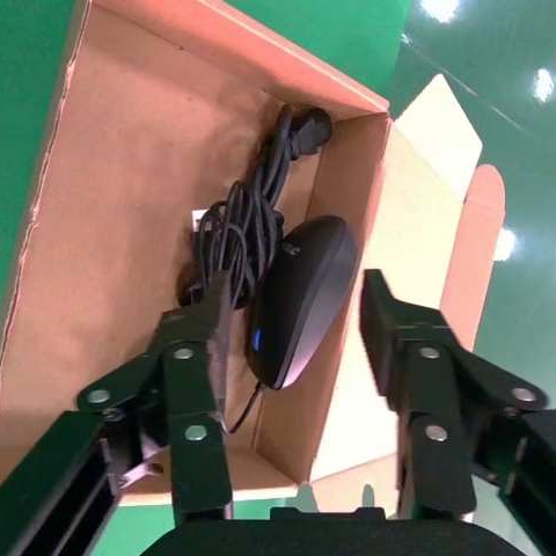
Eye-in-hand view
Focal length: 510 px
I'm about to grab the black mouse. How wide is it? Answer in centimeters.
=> Best guess: 4.5 cm.
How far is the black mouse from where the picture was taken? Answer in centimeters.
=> Close to 27.9 cm.
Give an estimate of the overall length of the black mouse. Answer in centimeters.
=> Around 10.5 cm long.
